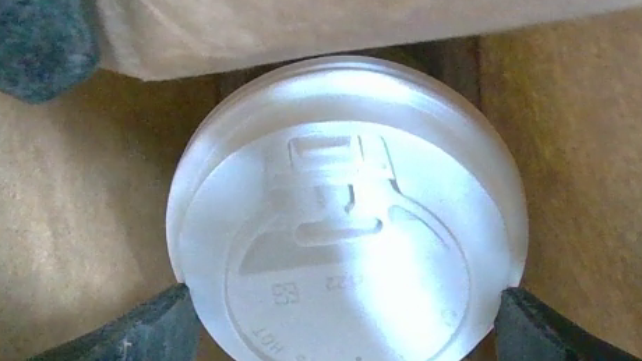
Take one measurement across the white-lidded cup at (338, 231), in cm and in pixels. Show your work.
Real span: about 8.1 cm
Edge pixels: (196, 309), (502, 142)
Span in pixels = sqrt((502 - 196)^2 + (309 - 142)^2) = 349 px
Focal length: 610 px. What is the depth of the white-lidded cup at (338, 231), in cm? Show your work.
Depth = focal length * real span / span in pixels = 610 * 8.1 / 349 = 14.2 cm
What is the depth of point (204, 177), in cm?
12.9
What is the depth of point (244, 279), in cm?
14.1
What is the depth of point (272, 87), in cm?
12.4
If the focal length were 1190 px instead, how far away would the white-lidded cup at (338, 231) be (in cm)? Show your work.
Depth = focal length * real span / span in pixels = 1190 * 8.1 / 349 = 27.6 cm
